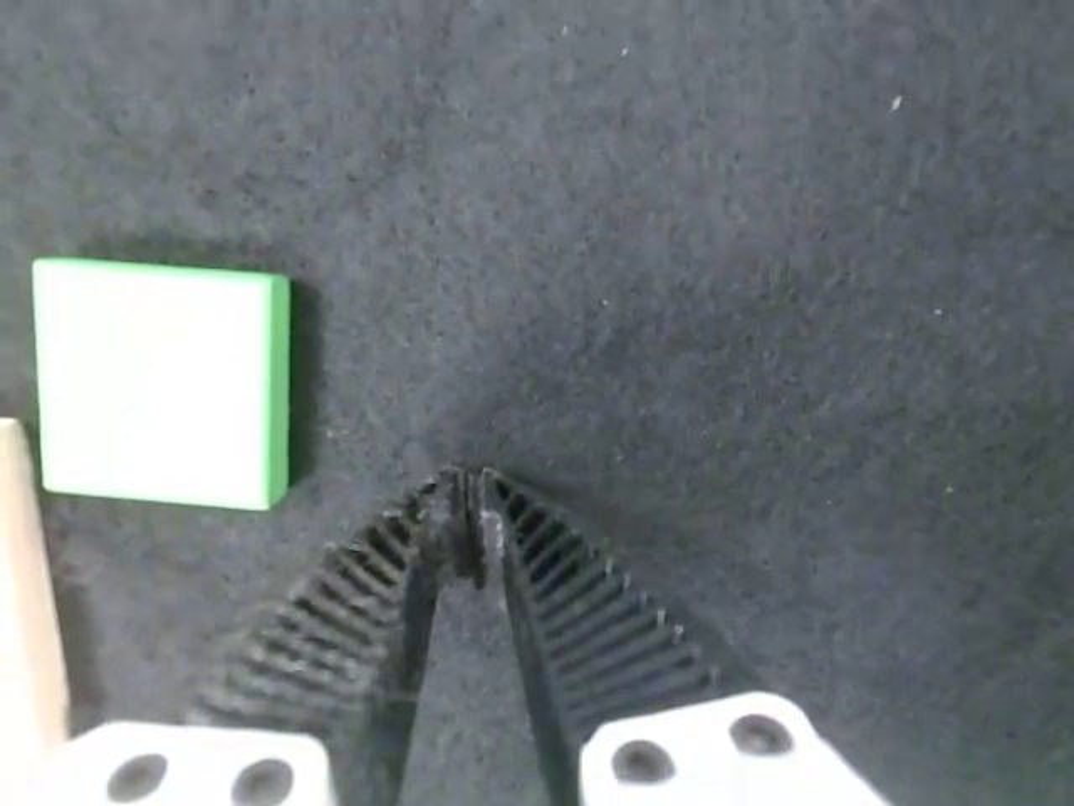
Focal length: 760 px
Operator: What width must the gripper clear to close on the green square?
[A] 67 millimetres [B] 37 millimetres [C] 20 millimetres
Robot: B
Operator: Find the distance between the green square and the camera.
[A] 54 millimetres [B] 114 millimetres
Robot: B
